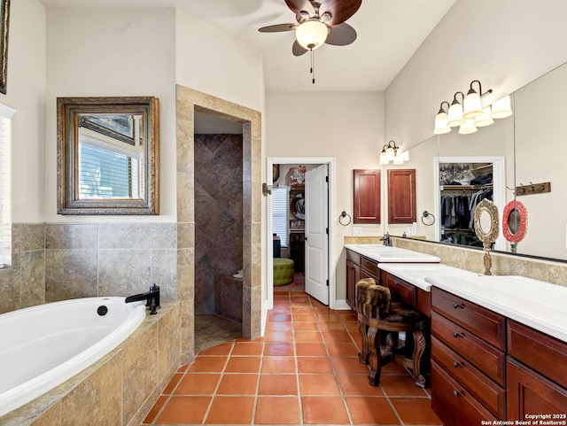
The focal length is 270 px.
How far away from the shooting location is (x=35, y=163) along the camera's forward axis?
7.22ft

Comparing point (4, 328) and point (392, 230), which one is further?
point (392, 230)

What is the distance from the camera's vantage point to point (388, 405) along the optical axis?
1.81 meters

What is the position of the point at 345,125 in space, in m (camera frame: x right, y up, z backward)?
(0.88, 1.24, -3.83)

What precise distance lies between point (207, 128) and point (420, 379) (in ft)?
11.3

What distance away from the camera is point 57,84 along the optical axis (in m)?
2.29

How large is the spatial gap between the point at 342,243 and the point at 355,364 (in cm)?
172

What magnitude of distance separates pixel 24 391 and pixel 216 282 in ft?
8.73

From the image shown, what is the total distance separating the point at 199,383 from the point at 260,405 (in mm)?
540

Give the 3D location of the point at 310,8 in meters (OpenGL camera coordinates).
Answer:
(0.21, 1.58, -2.09)

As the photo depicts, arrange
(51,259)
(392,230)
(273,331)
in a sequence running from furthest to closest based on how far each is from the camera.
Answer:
(392,230), (273,331), (51,259)

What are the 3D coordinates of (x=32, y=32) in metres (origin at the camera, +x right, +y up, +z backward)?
(-2.03, 1.46, -2.19)

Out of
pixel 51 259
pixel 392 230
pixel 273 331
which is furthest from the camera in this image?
pixel 392 230

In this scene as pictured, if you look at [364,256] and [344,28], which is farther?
[364,256]

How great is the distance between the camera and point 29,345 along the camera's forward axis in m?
1.78

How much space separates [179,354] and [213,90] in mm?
2370

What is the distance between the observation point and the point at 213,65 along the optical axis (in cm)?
255

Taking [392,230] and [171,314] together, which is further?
[392,230]

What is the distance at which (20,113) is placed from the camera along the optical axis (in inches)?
81.5

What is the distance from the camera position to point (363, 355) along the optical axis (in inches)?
91.2

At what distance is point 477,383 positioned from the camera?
48.9 inches

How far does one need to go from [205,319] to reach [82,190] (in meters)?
2.05

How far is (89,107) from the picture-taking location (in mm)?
2258
